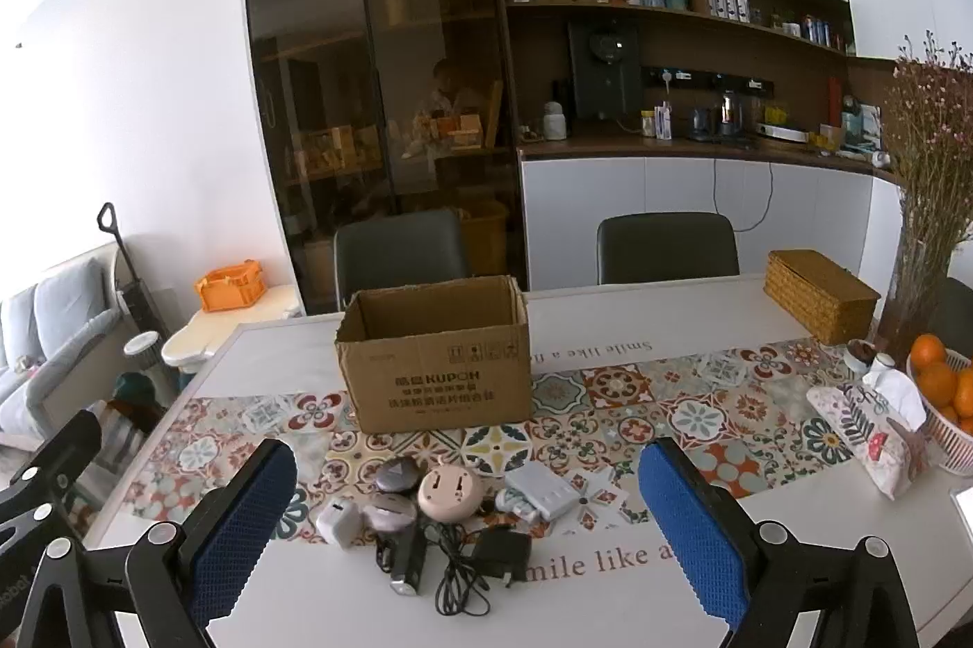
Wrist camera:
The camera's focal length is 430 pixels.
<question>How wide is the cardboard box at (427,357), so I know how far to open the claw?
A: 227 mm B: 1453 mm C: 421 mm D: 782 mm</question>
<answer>A: 227 mm</answer>
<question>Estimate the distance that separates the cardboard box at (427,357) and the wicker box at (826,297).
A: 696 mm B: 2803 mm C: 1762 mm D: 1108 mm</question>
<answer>A: 696 mm</answer>
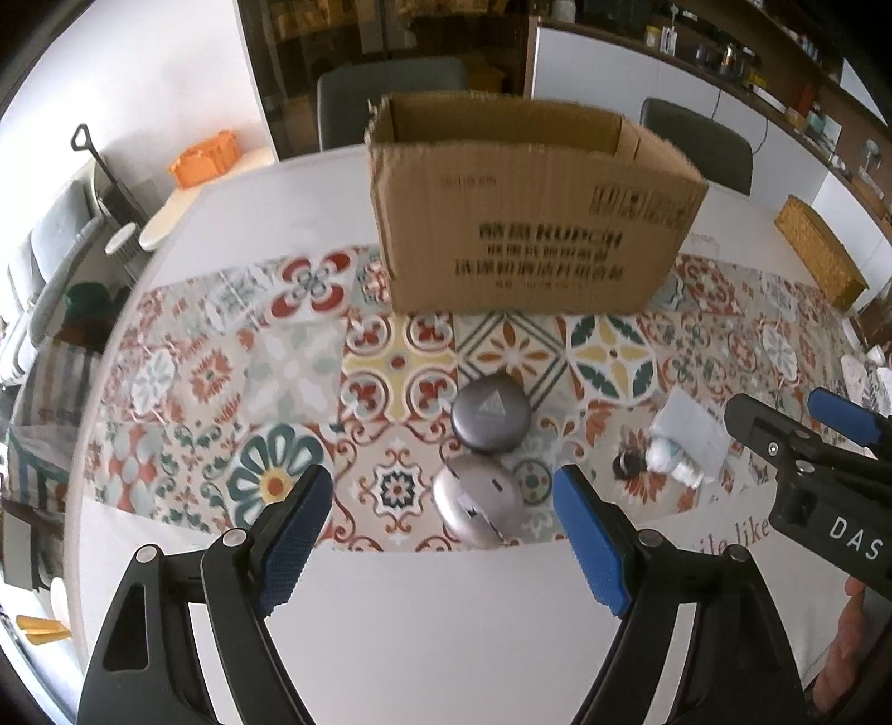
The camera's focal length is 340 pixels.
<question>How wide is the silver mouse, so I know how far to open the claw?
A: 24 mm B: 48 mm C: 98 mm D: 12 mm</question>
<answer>B: 48 mm</answer>
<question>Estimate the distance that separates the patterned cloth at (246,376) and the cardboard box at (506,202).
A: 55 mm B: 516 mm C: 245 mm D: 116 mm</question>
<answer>C: 245 mm</answer>
